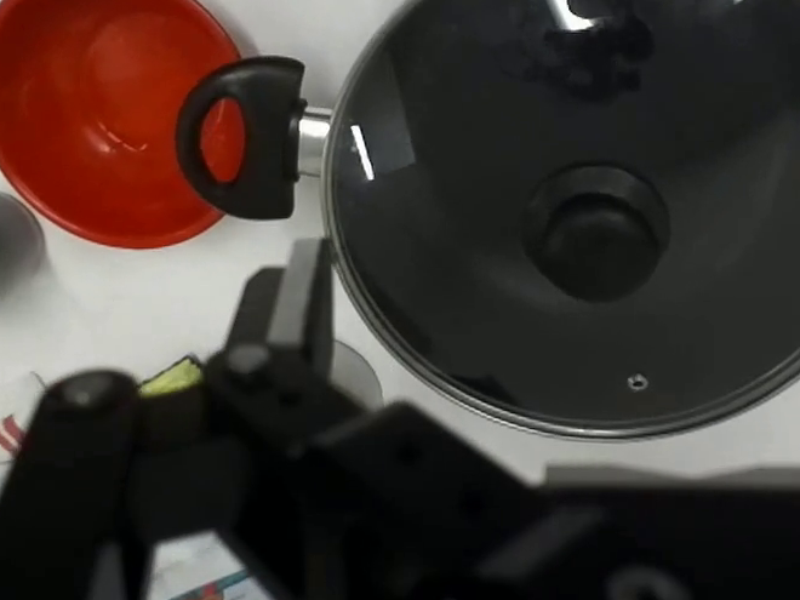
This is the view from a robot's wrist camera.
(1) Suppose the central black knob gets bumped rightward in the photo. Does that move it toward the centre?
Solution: no
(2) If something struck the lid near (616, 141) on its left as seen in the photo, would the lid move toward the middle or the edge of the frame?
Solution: the edge
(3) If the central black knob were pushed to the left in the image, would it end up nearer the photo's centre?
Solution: yes
